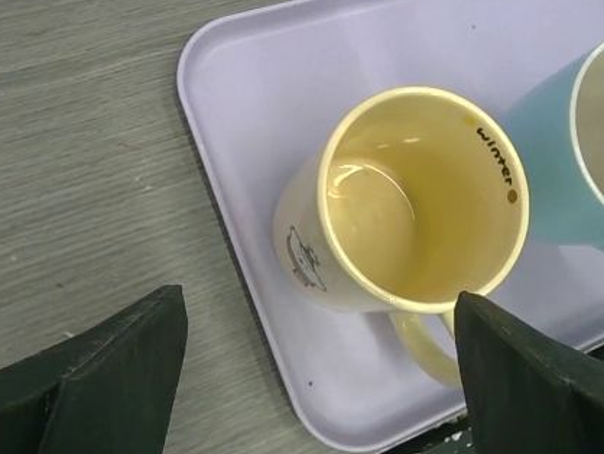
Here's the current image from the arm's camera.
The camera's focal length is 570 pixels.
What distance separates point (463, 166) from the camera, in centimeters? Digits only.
23
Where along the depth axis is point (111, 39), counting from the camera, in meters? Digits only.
0.28
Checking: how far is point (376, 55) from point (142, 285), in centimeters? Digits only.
17
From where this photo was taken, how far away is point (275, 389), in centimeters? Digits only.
27
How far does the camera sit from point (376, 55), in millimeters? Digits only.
303
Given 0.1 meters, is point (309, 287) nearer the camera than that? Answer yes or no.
No.
